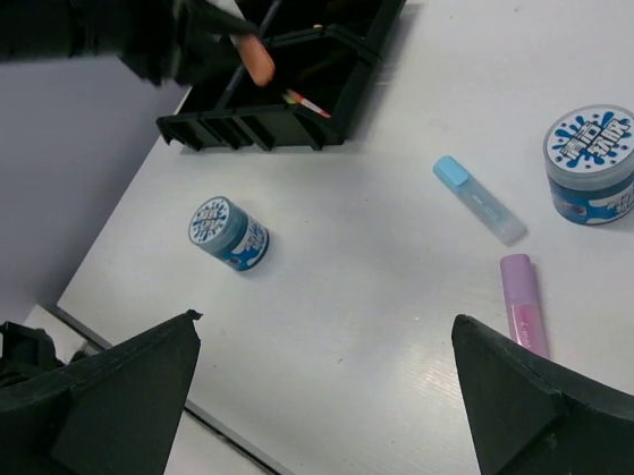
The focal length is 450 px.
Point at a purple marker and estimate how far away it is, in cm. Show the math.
Pixel: (516, 266)
Opposite edges: (507, 310), (539, 304)
Span in the image = sqrt((539 - 507)^2 + (310 - 304)^2) = 33 px
Real span ≈ 2.4 cm
Distance = focal length * real span / span in the image = 450 * 2.4 / 33 = 32.7 cm
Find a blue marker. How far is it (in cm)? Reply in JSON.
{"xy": [483, 204], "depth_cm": 40.3}
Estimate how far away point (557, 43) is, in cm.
45.5
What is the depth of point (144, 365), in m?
0.11
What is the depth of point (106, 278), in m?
0.69
